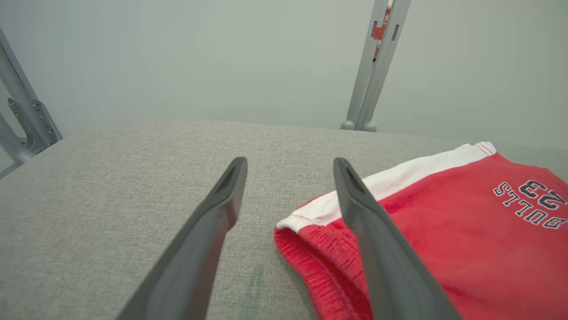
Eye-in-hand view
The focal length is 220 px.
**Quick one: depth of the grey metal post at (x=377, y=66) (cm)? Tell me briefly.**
The depth is 55.5 cm.

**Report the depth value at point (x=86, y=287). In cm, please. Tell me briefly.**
Approximately 13.8 cm.

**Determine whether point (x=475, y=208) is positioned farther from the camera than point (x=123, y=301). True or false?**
true

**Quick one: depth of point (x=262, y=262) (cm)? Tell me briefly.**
15.9 cm or so.

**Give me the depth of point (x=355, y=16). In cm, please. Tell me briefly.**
It's roughly 49.2 cm from the lens.

